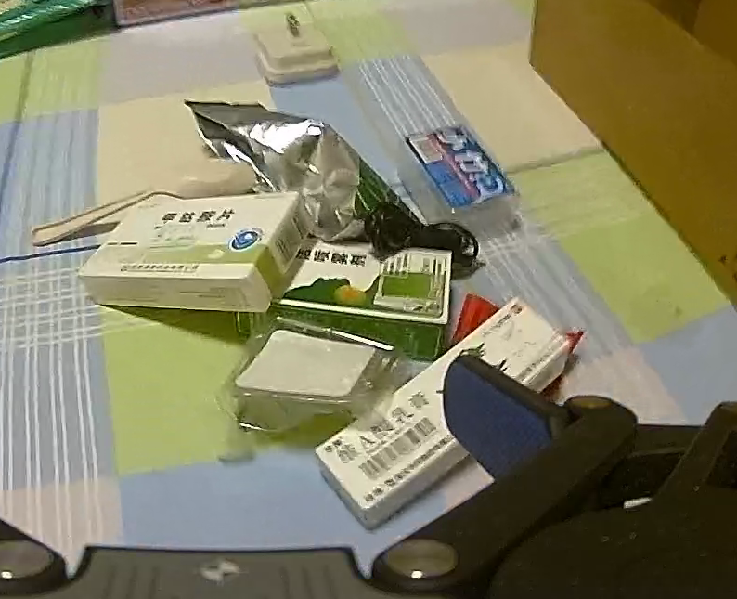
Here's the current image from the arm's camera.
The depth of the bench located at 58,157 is 48.1 centimetres.
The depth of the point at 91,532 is 29.2 centimetres.
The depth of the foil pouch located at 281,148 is 43.8 centimetres.
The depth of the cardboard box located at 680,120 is 42.6 centimetres.
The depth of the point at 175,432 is 33.6 centimetres.
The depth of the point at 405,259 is 39.0 centimetres.
